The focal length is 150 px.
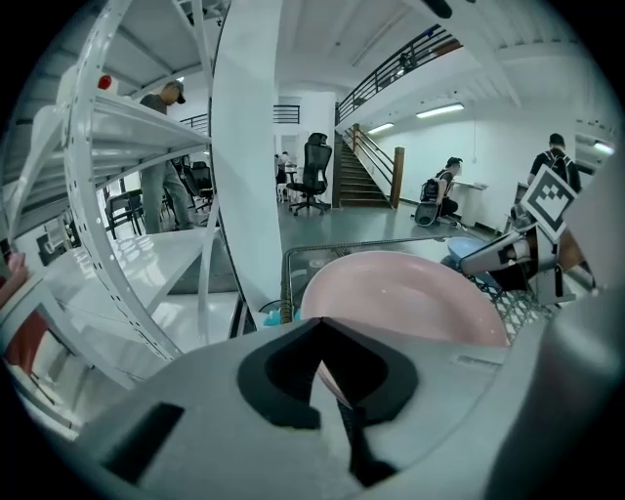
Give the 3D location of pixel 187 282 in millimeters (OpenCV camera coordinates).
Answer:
(-849, 234, 760)

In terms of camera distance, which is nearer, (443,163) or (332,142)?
(332,142)

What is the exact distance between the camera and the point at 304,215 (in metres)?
2.19

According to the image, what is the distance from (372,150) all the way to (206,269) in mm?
4288

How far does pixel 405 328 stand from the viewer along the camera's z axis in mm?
134

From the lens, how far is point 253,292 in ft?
2.25

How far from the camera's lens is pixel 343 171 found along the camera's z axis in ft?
11.31

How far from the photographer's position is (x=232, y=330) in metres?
0.63

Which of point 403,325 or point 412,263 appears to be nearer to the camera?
point 403,325

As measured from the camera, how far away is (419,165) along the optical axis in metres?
3.26

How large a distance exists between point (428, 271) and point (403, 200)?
4888 mm

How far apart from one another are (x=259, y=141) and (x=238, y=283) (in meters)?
0.68

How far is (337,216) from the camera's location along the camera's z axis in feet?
7.07

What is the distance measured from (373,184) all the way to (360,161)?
1.13m

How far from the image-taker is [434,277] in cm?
15.7

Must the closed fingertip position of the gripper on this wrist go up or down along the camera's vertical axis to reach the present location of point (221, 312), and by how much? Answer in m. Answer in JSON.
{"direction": "down", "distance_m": 0.315}

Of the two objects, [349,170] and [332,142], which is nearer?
[332,142]

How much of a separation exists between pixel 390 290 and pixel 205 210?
11.978ft

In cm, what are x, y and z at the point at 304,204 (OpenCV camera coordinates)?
(-22.6, -66.8, 226.1)

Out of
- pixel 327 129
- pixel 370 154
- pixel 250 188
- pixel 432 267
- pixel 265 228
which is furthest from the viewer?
pixel 370 154

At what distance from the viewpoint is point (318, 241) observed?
4.423 feet

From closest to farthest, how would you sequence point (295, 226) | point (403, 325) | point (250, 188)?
point (403, 325), point (250, 188), point (295, 226)

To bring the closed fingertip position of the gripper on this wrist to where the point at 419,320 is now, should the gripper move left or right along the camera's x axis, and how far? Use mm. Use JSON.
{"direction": "right", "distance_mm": 107}

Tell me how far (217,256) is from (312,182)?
1568mm

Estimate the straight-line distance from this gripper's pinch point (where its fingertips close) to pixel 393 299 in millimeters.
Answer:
87

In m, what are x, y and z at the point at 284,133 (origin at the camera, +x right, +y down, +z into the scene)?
(-1.404, -4.713, 5.137)

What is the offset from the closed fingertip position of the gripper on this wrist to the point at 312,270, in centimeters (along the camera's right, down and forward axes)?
(-2.1, -0.7, 18.2)
